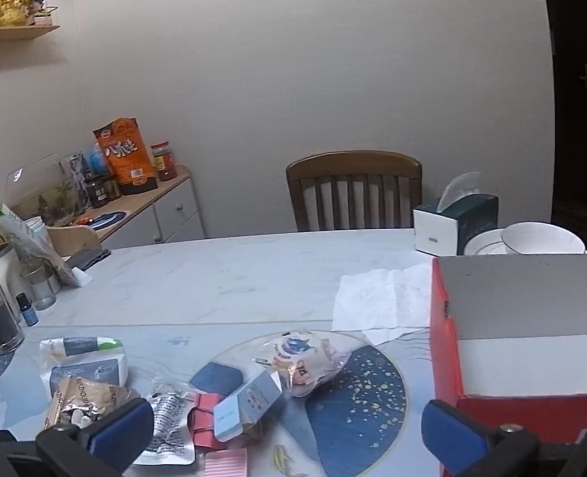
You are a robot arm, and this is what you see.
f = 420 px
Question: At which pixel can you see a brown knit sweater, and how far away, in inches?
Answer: No brown knit sweater in view

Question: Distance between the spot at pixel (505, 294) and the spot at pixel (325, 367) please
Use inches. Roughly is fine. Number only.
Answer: 8

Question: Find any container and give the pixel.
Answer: (577, 416)

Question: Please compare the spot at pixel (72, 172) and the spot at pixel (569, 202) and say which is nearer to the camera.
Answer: spot at pixel (72, 172)

